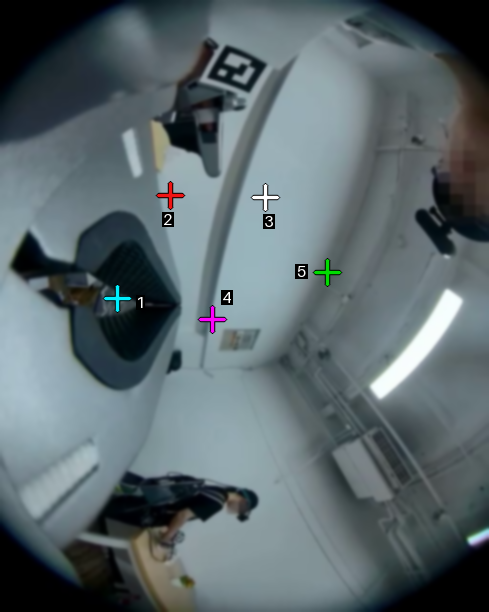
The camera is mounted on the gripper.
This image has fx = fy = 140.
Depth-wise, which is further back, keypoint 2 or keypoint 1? keypoint 2
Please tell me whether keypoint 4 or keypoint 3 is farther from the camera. keypoint 4
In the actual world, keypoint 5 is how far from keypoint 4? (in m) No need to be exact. 1.7m
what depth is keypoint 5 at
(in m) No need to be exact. 1.9m
